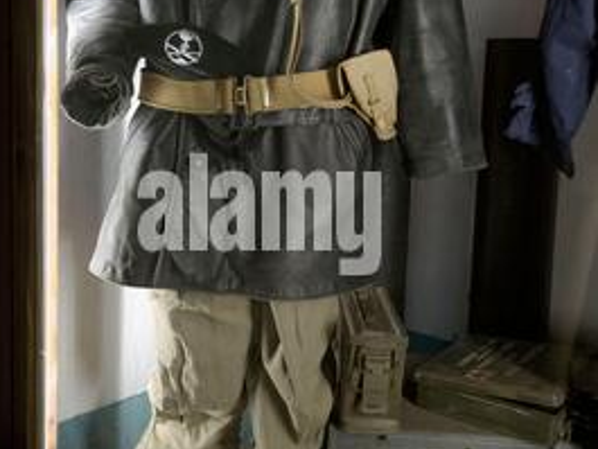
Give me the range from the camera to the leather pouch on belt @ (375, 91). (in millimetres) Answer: It's 2085 millimetres away.
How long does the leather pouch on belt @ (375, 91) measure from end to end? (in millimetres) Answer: I'd put the leather pouch on belt @ (375, 91) at 143 millimetres.
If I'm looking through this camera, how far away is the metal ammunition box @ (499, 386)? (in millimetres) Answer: The camera is 2320 millimetres from the metal ammunition box @ (499, 386).
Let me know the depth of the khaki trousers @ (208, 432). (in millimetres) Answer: Around 2346 millimetres.
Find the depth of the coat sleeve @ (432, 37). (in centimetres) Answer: It's about 207.2 centimetres away.
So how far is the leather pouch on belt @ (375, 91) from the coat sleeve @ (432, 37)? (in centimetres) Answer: About 12.3 centimetres, straight-line.
